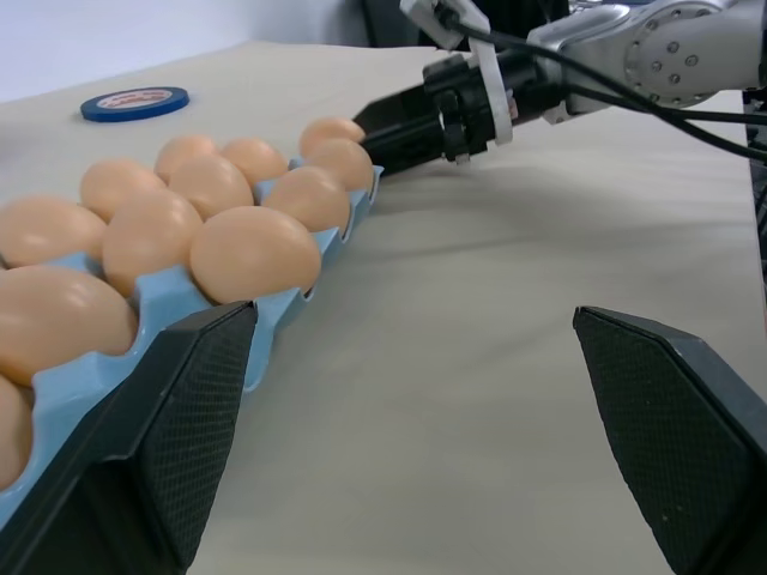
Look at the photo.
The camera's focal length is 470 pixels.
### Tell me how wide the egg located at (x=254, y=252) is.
5.0 centimetres

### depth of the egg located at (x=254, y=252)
18.0 centimetres

